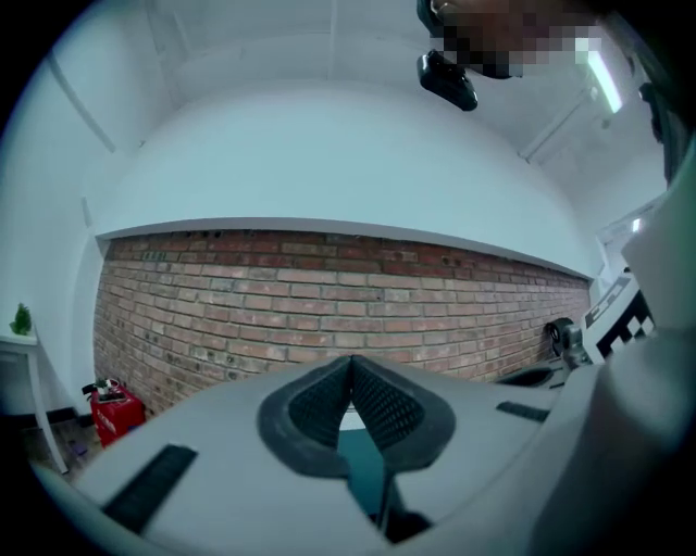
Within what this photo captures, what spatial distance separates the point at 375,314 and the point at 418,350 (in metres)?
0.23

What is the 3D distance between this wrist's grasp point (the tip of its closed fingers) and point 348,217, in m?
0.50

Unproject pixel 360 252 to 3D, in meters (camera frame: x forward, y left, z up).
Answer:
(0.664, -0.048, 0.102)

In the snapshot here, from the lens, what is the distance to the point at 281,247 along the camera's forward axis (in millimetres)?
633

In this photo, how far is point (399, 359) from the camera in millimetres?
569

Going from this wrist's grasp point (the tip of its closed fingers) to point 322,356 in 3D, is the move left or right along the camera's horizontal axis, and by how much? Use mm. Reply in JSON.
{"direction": "left", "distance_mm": 102}

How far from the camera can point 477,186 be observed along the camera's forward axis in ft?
2.27

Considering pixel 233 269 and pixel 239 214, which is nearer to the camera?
pixel 239 214

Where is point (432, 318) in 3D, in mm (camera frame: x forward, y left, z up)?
(627, -346, -173)

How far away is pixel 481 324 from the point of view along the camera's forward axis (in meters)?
0.65

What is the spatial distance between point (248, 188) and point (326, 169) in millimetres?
316

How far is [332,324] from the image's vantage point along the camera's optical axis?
580 millimetres

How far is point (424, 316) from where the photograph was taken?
24.64 inches

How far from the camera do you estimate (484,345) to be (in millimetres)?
620

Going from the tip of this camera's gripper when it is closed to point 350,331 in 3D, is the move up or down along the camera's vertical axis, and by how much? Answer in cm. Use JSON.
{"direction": "down", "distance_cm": 14.7}

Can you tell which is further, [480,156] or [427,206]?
[480,156]

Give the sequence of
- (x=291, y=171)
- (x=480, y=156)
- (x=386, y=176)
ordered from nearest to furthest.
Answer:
(x=291, y=171)
(x=386, y=176)
(x=480, y=156)

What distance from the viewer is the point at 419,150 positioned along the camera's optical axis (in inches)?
27.28

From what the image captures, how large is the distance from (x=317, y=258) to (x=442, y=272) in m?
0.55

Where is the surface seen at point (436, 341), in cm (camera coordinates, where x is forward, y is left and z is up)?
(60.3, -36.1, -26.6)

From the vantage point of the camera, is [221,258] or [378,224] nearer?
[378,224]

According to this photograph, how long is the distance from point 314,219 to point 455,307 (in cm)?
68.6

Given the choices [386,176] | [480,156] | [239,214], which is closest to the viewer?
[239,214]

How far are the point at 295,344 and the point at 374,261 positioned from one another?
444 millimetres

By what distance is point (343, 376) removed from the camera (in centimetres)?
9.6

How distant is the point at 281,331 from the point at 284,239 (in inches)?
14.45

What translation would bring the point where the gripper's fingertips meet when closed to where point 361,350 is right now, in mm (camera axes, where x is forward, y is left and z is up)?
(457, -38, -214)
